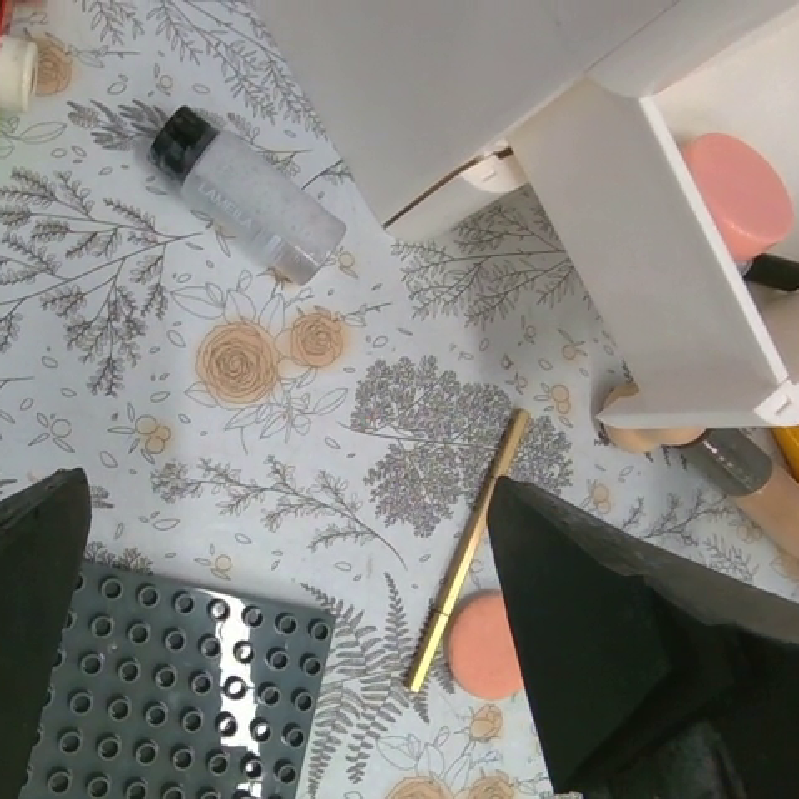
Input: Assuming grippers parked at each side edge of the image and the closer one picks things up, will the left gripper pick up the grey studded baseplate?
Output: yes
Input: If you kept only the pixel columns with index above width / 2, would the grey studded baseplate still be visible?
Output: no
